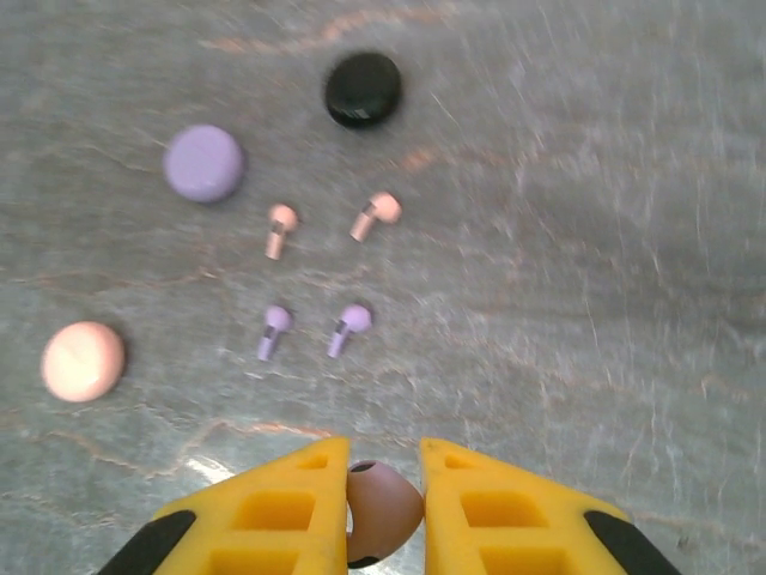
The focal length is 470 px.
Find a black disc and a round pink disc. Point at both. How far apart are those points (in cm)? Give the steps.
Black disc: pixel (363, 88), depth ≈ 27.6 cm
Round pink disc: pixel (83, 361), depth ≈ 28.2 cm
Gap in the image plane ≈ 23.6 cm
Depth gap = 28.2 − 27.6 = 0.6 cm
Total distance = √(gap in the image plane² + depth gap²) = √(23.6² + 0.6²) = 23.6 cm
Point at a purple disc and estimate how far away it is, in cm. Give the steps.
Location: (204, 163)
Edge pixels: (186, 198), (221, 128)
Span in the image = √((221 − 186)² + (198 − 128)²) = 78 px
True span ≈ 4.9 cm
Depth = focal length × true span ÷ span in the image = 470 × 4.9 ÷ 78 = 29.5 cm
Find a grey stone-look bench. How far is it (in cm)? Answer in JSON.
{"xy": [599, 238], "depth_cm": 25.1}
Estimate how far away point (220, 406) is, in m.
0.28
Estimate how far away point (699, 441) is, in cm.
22.3
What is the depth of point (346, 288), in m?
0.28
